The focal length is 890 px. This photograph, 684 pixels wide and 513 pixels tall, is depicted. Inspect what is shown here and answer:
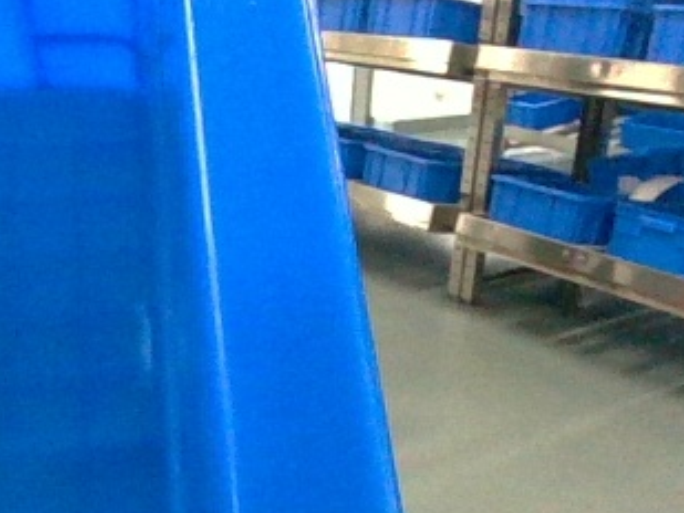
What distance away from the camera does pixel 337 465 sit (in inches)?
3.11

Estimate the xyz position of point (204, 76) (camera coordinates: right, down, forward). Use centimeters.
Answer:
(-1.5, -1.9, 9.8)

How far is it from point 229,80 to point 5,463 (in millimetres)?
162

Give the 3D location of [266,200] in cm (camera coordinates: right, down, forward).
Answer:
(-0.8, -0.6, 9.2)

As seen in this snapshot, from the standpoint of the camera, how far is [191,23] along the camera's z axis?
4.04 inches

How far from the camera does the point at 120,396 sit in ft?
0.78

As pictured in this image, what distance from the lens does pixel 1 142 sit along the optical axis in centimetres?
26.6

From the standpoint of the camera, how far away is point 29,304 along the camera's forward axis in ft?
0.81

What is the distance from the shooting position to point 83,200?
263 mm

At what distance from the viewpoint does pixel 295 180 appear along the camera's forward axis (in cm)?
9.4

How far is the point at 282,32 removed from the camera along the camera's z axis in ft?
0.34

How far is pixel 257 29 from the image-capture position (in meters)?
0.10

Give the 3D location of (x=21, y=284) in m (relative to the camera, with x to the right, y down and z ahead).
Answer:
(-0.093, 0.008, 0.250)
